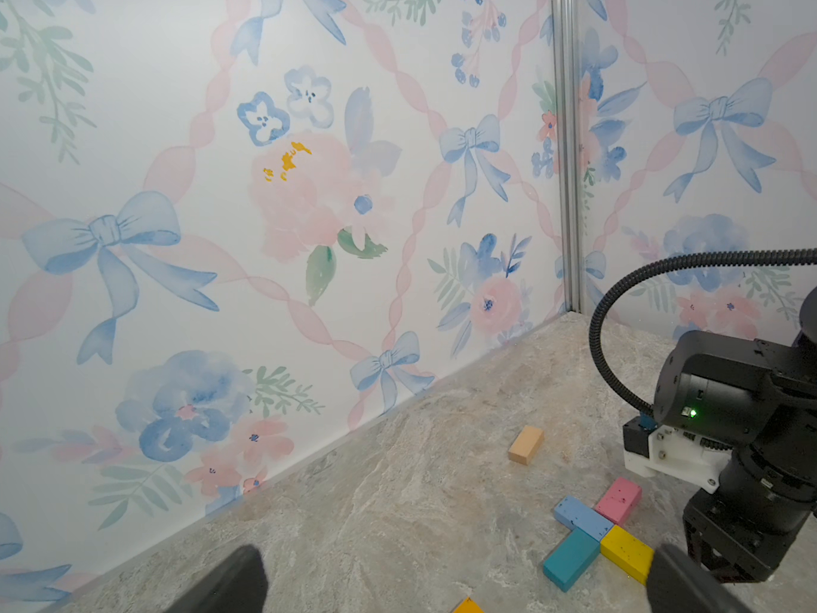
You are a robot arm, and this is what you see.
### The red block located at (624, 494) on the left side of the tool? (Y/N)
N

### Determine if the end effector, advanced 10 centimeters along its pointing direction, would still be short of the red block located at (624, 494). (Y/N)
Y

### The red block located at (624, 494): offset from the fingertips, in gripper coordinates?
19.3 centimeters to the right, then 28.0 centimeters down, then 27.5 centimeters forward

